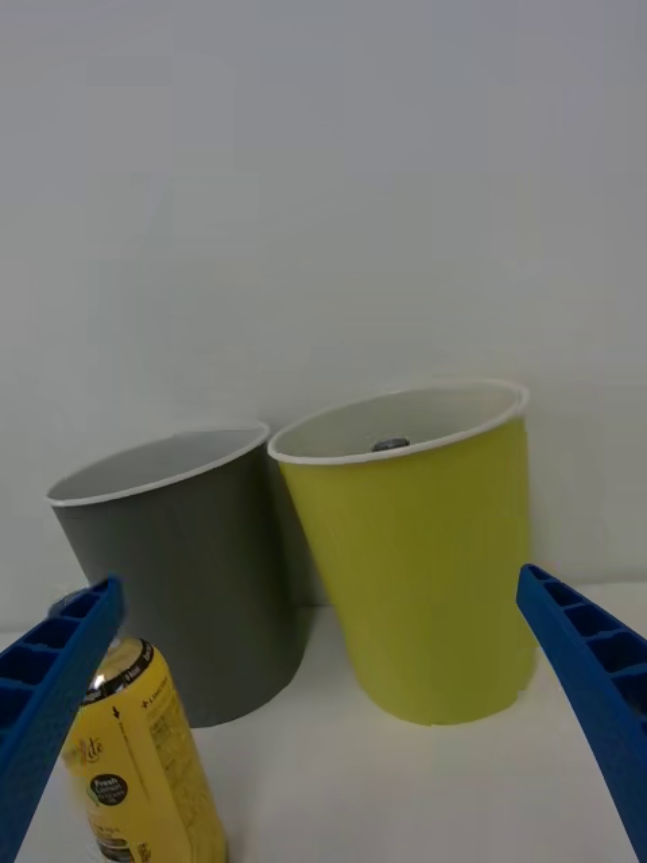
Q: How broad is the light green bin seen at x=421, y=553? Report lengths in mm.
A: Approx. 165 mm.
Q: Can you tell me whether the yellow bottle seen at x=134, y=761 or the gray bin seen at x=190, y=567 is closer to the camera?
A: The yellow bottle.
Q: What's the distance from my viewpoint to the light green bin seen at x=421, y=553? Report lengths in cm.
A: Approx. 35.4 cm.
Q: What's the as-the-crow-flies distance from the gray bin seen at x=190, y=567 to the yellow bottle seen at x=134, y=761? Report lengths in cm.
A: Approx. 15.8 cm.
